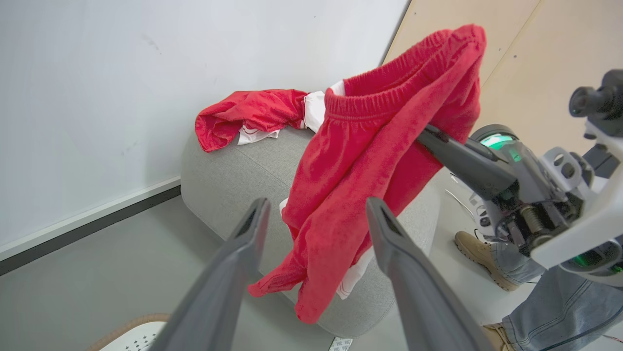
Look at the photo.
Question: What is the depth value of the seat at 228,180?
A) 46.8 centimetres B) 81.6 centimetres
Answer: A)

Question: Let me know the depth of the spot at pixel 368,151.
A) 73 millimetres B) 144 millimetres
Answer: B)

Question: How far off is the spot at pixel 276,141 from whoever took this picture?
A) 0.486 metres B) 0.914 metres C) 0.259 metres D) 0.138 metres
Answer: A)

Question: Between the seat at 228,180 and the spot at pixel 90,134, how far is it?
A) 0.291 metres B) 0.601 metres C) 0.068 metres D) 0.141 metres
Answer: A)

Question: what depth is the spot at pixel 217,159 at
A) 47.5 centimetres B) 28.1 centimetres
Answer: A)

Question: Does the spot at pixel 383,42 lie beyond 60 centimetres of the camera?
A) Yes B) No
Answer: A)

